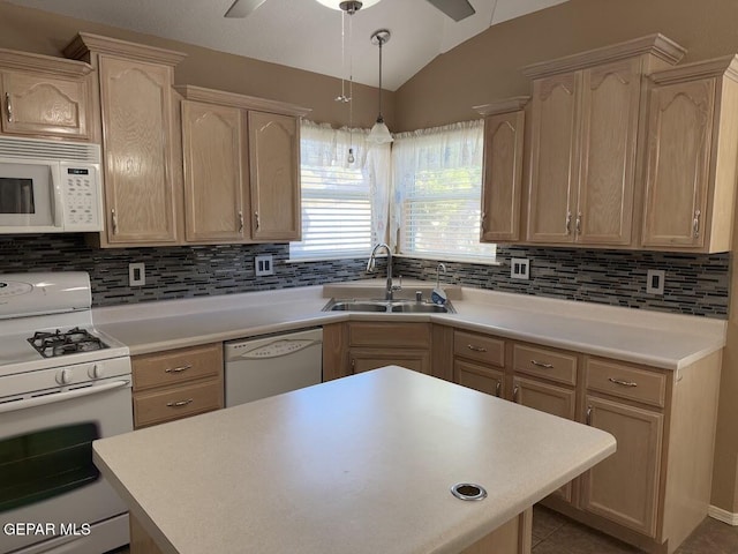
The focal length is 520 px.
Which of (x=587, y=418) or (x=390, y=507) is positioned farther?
(x=587, y=418)

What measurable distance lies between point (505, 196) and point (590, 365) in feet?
3.59

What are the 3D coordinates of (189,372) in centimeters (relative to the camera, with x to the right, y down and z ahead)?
(-84, 45, 246)

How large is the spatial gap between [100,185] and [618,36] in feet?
8.85

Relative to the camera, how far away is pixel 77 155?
2.31 meters

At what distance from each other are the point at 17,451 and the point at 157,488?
131cm

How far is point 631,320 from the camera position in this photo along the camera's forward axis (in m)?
2.75

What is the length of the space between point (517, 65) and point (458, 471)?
2.80 meters

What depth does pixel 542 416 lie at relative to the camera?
1453mm

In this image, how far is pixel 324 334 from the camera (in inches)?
118

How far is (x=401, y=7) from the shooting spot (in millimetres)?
3137

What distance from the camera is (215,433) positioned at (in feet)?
4.37

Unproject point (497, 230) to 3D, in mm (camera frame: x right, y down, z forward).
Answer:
(747, -271, 3045)

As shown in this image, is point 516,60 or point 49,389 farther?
point 516,60

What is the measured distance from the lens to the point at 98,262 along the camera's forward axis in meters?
2.73

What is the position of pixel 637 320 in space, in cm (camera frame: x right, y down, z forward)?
(140, 23, 273)

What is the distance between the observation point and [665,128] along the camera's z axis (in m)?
2.33

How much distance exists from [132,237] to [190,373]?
718mm

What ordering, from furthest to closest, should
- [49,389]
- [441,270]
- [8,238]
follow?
[441,270], [8,238], [49,389]

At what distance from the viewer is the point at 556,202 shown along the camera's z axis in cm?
273

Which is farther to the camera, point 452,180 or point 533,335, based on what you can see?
point 452,180

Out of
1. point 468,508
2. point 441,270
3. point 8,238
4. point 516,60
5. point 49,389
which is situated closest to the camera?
point 468,508

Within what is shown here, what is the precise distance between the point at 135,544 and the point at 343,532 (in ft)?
2.23
